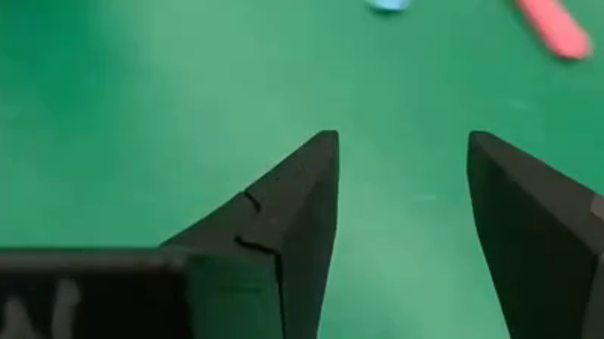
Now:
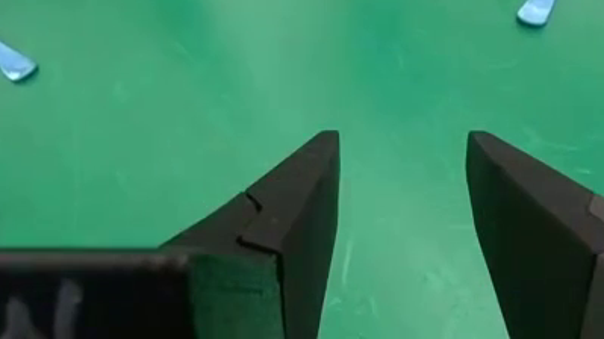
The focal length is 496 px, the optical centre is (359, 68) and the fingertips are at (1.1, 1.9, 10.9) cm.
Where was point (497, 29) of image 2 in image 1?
[350, 12]
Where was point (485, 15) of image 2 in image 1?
out of view
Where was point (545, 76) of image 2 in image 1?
[395, 75]
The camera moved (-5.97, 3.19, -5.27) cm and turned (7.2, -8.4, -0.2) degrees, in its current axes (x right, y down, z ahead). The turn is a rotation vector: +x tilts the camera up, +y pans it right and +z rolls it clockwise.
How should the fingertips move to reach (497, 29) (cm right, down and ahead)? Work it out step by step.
Same point in image 1: (350, 12)
Lens distortion: small
With the camera's turn undone = (350, 12) rotated by (-7.2, 8.4, 0.2) degrees = (423, 75)
Disparity in x = 423 − 497 = -74 px
Pixels from centre = 423 − 359 = 64 px
Depth = (focal length × move right − pixels from centre × move ahead) ÷ disparity = (496 × (-5.97) − 64 × (-5.27)) ÷ (-74) = (-2961.12 − (-337.28)) ÷ (-74) = -2623.84 ÷ (-74) = 35.5 cm
Right of the camera = (x − centre x) × depth ÷ focal length = (497 − 359) × 35.5 ÷ 496 = 9.9 cm
Down from the camera = (y − centre y) × depth ÷ focal length = (29 − 68) × 35.5 ÷ 496 = -2.8 cm
Offset = (right, down, depth) − fingertips = (9.9, -2.8, 35.5) − (1.1, 1.9, 10.9) = (8.8, -4.7, 24.6) cm
If I closed now, would that point be between the fingertips? no
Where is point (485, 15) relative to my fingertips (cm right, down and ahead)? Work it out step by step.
Same point in image 1: out of view, so can't triangulate
Depth by eye ≈ 35.4 cm
Right of the camera = (x − centre x) × depth ÷ focal length = (485 − 359) × 35.4 ÷ 496 = 9.0 cm
Down from the camera = (y − centre y) × depth ÷ focal length = (15 − 68) × 35.4 ÷ 496 = -3.8 cm
Offset = (right, down, depth) − fingertips = (9.0, -3.8, 35.4) − (1.1, 1.9, 10.9) = (7.9, -5.7, 24.5) cm
If I closed now, would that point be between the fingertips? no
